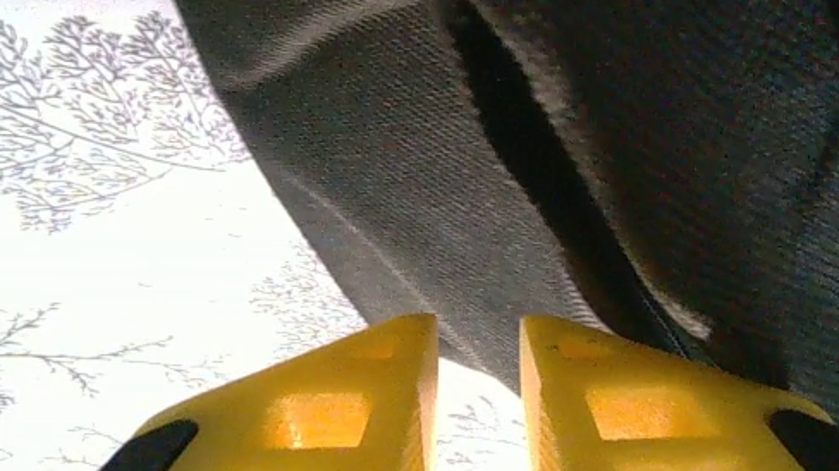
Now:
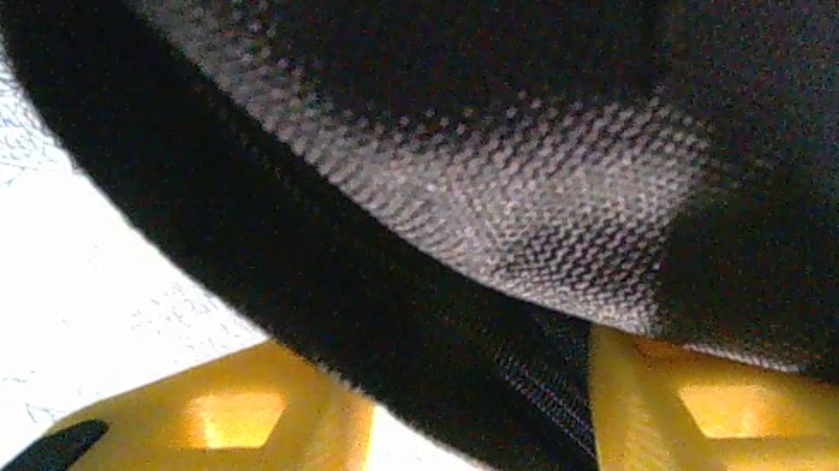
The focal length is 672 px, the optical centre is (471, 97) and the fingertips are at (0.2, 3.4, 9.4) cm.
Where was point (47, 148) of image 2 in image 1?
[192, 148]
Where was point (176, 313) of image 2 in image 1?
[285, 289]
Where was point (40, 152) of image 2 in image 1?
[186, 151]
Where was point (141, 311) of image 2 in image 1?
[258, 287]
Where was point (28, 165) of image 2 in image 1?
[176, 162]
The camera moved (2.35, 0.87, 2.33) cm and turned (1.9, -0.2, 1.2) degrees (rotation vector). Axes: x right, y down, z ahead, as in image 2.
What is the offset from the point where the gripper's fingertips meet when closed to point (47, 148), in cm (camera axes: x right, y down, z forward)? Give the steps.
Match in image 1: (192, 148)
Lens distortion: small
Corrected for the turn = (192, 148) rotated by (-1.9, 0.2, -1.2) degrees = (195, 176)
Parallax in x = 195 - 47 = 148 px
Pixels from centre = 195 - 471 = -276 px
Depth = (focal length * move right - pixels from centre * move ahead) / parallax = (672 * 2.35 - (-276) * 2.33) / 148 = (1579.2 - (-643.08)) / 148 = 2222.28 / 148 = 15.0 cm
Right of the camera = (x - centre x) * depth / focal length = (47 - 471) * 15.0 / 672 = -9.5 cm
Down from the camera = (y - centre y) * depth / focal length = (148 - 97) * 15.0 / 672 = 1.1 cm
Offset = (right, down, depth) - fingertips = (-9.5, 1.1, 15.0) - (0.2, 3.4, 9.4) = (-9.7, -2.3, 5.6) cm
If I closed now, would that point be between the fingertips? no
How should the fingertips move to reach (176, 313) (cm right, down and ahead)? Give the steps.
Match in image 1: (285, 289)
Lens distortion: small
Corrected for the turn = (285, 289) rotated by (-1.9, 0.2, -1.2) degrees = (290, 317)
Parallax in x = 290 - 176 = 114 px
Pixels from centre = 290 - 471 = -181 px
Depth = (focal length * move right - pixels from centre * move ahead) / parallax = (672 * 2.35 - (-181) * 2.33) / 114 = (1579.2 - (-421.73)) / 114 = 2000.93 / 114 = 17.6 cm
Right of the camera = (x - centre x) * depth / focal length = (176 - 471) * 17.6 / 672 = -7.7 cm
Down from the camera = (y - centre y) * depth / focal length = (313 - 97) * 17.6 / 672 = 5.7 cm
Offset = (right, down, depth) - fingertips = (-7.7, 5.7, 17.6) - (0.2, 3.4, 9.4) = (-7.9, 2.3, 8.2) cm
If I closed now, would that point be between the fingertips? no
